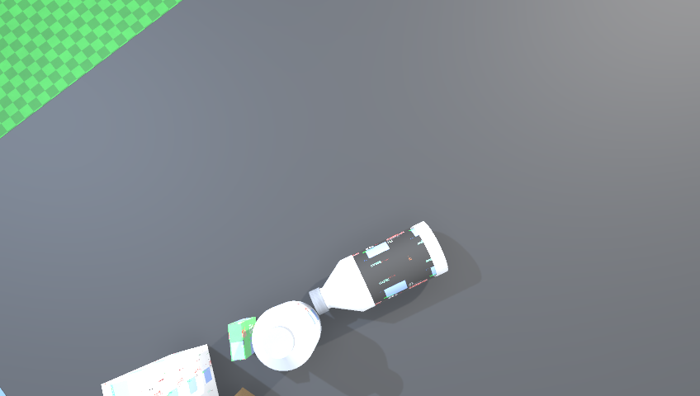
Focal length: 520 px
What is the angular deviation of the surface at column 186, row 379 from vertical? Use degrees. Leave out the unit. 0
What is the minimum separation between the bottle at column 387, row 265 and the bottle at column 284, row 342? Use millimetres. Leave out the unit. 4
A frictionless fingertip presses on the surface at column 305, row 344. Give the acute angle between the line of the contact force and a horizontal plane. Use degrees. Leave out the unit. 36
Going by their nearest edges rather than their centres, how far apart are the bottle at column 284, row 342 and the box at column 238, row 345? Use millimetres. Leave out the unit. 12
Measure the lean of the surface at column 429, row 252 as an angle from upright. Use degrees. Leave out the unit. 83
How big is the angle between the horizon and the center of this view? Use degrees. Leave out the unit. 81
